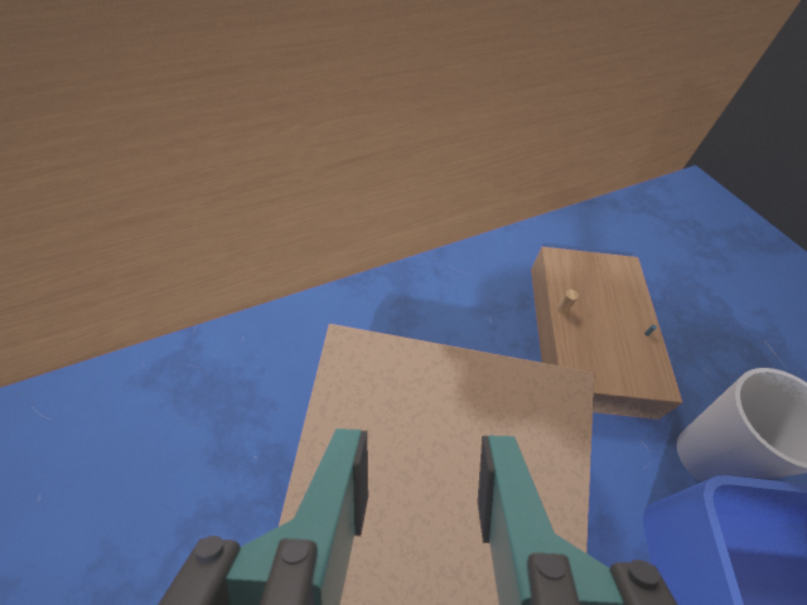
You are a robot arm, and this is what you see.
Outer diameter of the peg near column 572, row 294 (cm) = 1.0
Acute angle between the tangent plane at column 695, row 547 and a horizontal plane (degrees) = 90
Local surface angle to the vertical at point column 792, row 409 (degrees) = 7
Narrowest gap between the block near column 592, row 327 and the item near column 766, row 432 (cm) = 1.4
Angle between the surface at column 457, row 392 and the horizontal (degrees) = 17
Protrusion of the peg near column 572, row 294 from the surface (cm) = 2.1
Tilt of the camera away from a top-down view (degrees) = 36
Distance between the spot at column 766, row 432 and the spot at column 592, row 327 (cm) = 13.8
